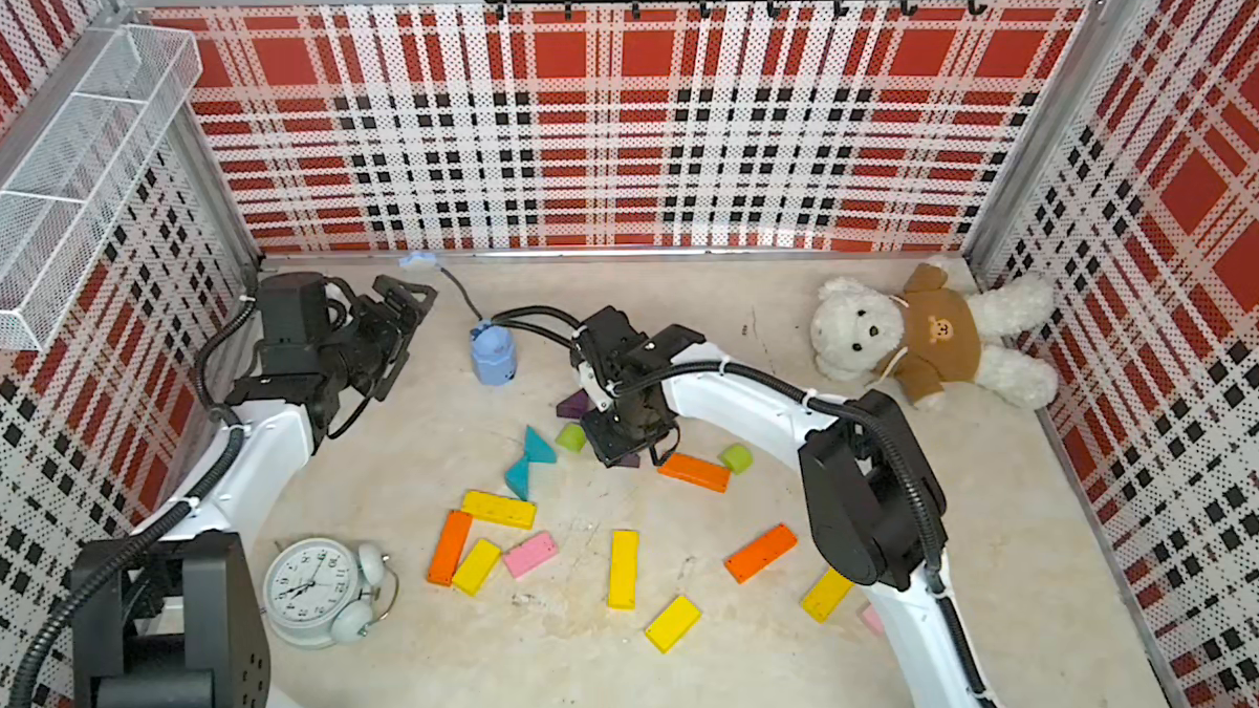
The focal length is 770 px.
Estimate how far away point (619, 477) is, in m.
0.979
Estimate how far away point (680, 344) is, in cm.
74.8
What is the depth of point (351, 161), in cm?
114.5
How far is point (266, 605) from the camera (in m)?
0.833
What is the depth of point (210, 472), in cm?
51.8
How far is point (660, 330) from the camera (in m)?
0.778
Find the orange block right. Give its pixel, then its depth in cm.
(750, 559), 90.8 cm
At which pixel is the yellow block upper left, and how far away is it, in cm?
(513, 513), 94.2 cm
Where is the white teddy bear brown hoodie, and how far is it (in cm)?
(862, 334), 102.9 cm
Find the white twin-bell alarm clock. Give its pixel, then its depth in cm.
(325, 595), 84.7 cm
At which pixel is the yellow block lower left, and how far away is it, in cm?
(482, 558), 90.9 cm
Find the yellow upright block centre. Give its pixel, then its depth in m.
(625, 592), 0.882 m
